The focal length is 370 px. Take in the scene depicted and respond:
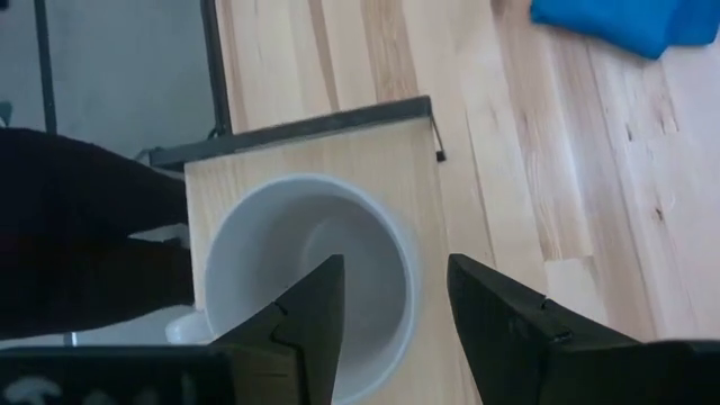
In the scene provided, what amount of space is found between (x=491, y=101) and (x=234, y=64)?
310mm

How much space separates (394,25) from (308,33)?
102 mm

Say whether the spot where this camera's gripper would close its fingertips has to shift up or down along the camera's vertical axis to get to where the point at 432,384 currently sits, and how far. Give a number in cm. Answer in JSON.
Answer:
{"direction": "down", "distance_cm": 9.5}

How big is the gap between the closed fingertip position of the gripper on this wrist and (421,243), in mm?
129

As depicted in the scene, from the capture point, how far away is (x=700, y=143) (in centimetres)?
32.0

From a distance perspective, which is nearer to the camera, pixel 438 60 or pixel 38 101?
pixel 438 60

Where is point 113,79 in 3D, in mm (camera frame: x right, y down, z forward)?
(-1073, -542, 1568)

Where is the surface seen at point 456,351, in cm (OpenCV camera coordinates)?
(5.9, 9.1, 22.7)

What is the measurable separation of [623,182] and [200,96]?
146.1 cm

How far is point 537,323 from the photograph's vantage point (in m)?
0.064

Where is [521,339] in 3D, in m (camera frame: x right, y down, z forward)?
(0.029, 0.024, 0.066)

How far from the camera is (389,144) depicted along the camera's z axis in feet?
0.793

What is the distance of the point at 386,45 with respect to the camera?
0.402m

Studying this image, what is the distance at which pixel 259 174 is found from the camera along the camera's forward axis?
0.269 m

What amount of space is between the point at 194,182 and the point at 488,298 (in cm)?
26.3

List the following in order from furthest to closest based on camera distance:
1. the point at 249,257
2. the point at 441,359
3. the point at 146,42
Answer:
1. the point at 146,42
2. the point at 441,359
3. the point at 249,257

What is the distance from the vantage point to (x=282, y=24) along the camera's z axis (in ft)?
1.438

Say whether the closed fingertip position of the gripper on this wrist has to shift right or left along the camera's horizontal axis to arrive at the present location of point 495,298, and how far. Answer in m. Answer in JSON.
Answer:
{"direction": "right", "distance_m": 0.017}

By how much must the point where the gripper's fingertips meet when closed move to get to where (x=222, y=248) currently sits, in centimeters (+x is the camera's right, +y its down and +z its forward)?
(-7.6, 0.2, 6.4)

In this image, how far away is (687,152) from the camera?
0.323 meters

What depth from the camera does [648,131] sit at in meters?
0.331

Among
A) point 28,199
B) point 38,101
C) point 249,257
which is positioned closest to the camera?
point 249,257

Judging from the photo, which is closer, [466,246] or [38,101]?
[466,246]

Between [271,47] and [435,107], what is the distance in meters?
0.214

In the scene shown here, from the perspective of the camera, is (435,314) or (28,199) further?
(28,199)

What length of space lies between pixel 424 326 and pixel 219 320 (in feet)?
0.411

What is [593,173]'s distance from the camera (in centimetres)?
34.2
